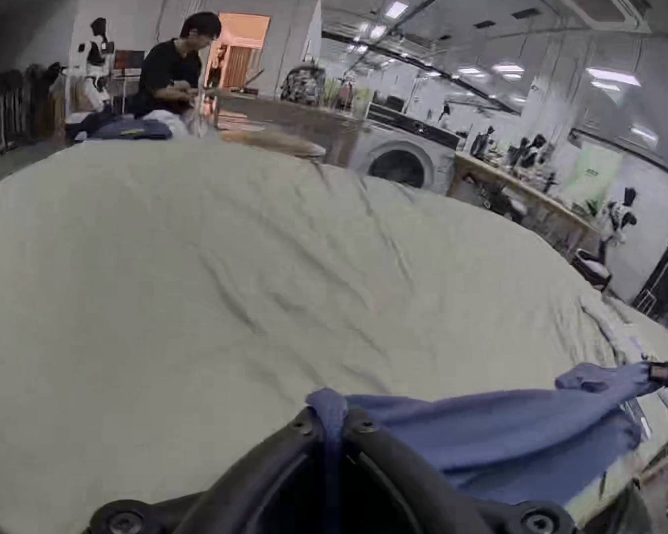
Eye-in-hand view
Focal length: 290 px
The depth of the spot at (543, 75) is 4.589 m.
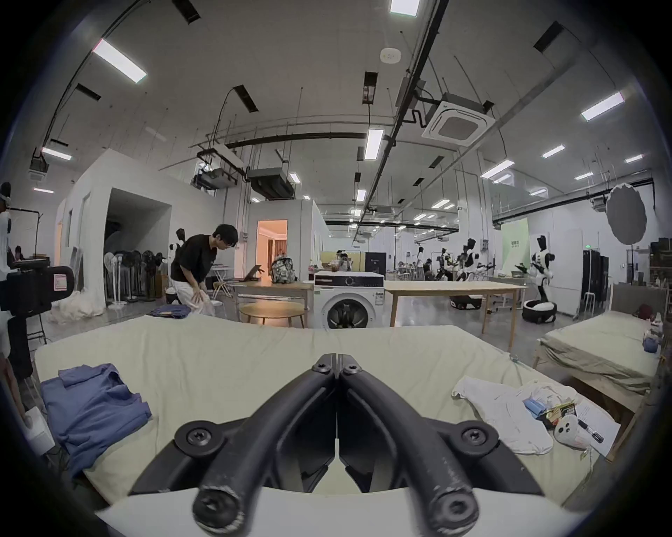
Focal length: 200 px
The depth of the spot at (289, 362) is 0.687 m.
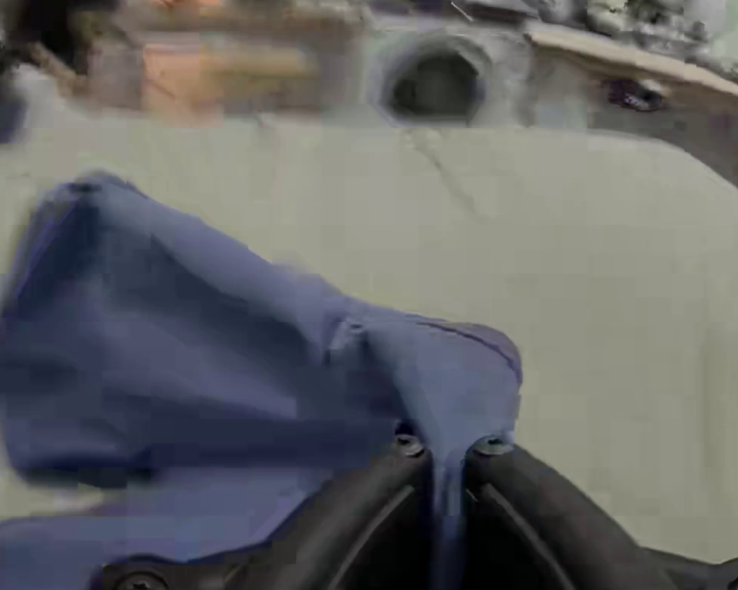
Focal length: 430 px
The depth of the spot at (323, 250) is 0.519 m.
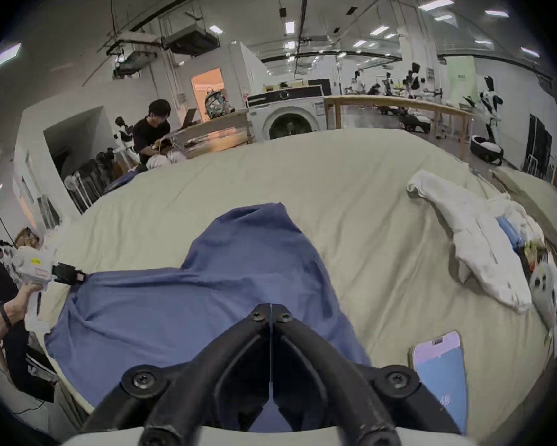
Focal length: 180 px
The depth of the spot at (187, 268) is 0.279 m.
